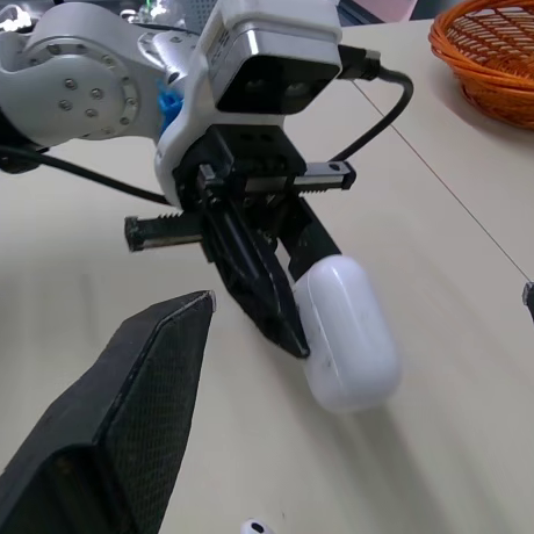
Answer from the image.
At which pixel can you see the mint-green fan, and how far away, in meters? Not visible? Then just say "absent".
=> absent
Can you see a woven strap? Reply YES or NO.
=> NO
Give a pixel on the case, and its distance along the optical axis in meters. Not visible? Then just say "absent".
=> column 345, row 330, 0.150 meters
